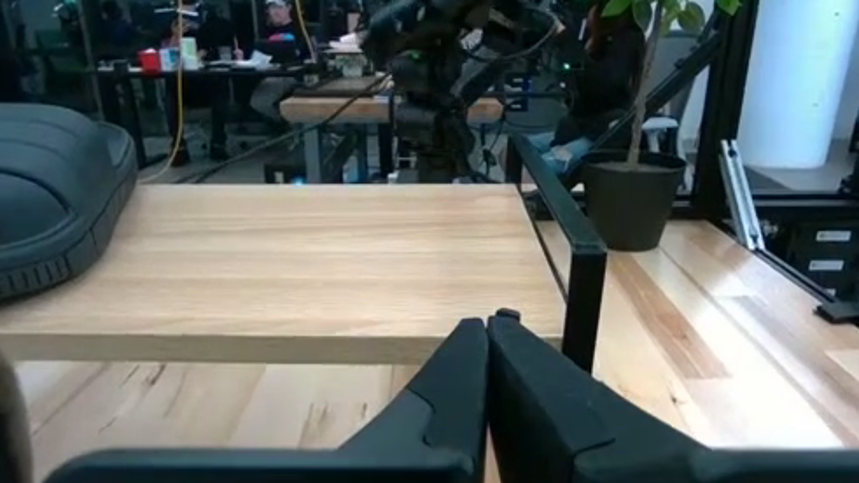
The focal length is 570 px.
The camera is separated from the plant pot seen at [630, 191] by 61.9 centimetres.
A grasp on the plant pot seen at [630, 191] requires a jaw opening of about 9.4 centimetres.
